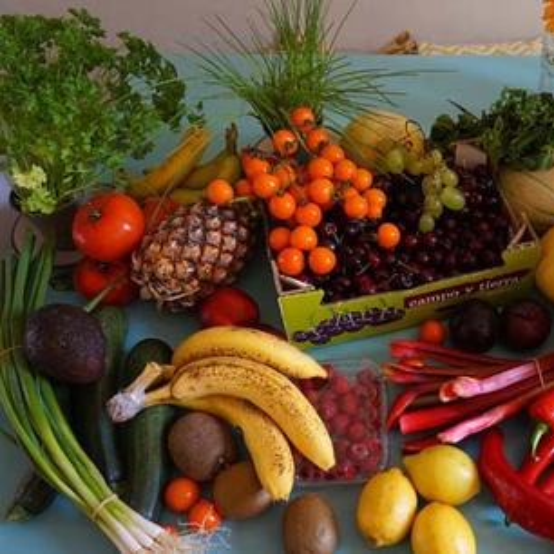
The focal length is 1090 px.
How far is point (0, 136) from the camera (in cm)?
122.5
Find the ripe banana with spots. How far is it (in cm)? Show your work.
Position in the image: (261, 397)
Edges: (187, 364), (332, 442)
Size in pixels = sqrt((332 - 187)**2 + (442 - 364)**2) = 165 px
Actual size ~ 17.5 cm
Depth = focal length * actual size / size in pixels = 1090 * 17.5 / 165 = 115.6 cm
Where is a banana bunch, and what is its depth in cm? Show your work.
Position in the image: (241, 397)
Edges: (149, 364), (332, 442)
Size in pixels = sqrt((332 - 149)**2 + (442 - 364)**2) = 199 px
Actual size ~ 21.2 cm
Depth = focal length * actual size / size in pixels = 1090 * 21.2 / 199 = 116.1 cm
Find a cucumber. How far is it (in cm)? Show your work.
Position in the image: (145, 435)
Edges: (147, 339), (147, 518)
Size in pixels = 518 - 339 = 179 px
Actual size ~ 18.8 cm
Depth = focal length * actual size / size in pixels = 1090 * 18.8 / 179 = 114.5 cm
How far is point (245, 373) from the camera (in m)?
1.168
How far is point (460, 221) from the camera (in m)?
1.315
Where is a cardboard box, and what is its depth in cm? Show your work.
Position in the image: (404, 301)
Edges: (285, 326), (531, 272)
Size in pixels = sqrt((531 - 285)**2 + (326 - 272)**2) = 252 px
Actual size ~ 29.7 cm
Depth = focal length * actual size / size in pixels = 1090 * 29.7 / 252 = 128.5 cm
